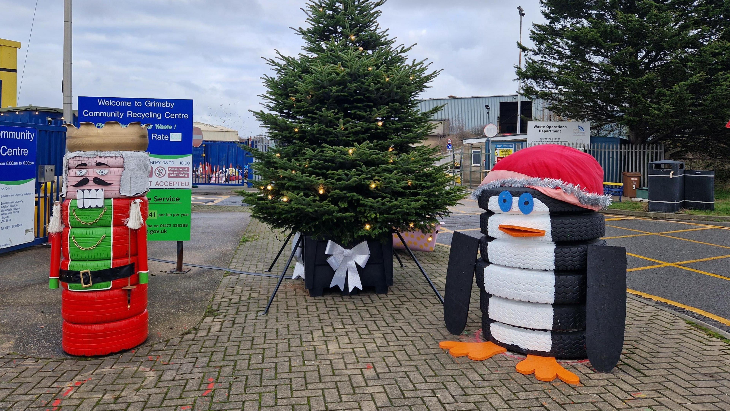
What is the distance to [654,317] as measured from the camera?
565 centimetres

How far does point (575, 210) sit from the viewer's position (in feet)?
13.9

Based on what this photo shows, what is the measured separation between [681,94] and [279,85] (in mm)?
18141

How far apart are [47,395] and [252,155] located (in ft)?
11.9

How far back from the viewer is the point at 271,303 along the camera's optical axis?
19.7 feet

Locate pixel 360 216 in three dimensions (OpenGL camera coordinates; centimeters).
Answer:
(-6, -14, -577)

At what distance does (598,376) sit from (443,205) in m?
2.74

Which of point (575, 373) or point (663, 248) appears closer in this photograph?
point (575, 373)

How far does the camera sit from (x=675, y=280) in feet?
24.7

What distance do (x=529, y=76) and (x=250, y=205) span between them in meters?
20.6

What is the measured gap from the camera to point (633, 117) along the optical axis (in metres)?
20.2

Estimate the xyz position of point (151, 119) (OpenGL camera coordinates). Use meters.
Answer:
(-3.16, 1.28, -7.18)

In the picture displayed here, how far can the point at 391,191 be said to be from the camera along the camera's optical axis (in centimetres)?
593

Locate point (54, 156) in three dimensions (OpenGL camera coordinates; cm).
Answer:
(-610, 96, -954)

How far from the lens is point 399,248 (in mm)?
9367

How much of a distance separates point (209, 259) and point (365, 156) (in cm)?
425

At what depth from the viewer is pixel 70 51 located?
9.41 meters

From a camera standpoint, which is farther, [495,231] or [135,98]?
[135,98]

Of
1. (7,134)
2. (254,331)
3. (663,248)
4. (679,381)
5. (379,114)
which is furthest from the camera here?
(663,248)

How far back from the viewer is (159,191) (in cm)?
726

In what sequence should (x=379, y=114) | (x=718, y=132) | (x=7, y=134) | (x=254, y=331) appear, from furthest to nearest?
(x=718, y=132) → (x=7, y=134) → (x=379, y=114) → (x=254, y=331)

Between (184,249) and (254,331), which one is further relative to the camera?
(184,249)

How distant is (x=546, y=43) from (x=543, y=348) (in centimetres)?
2208
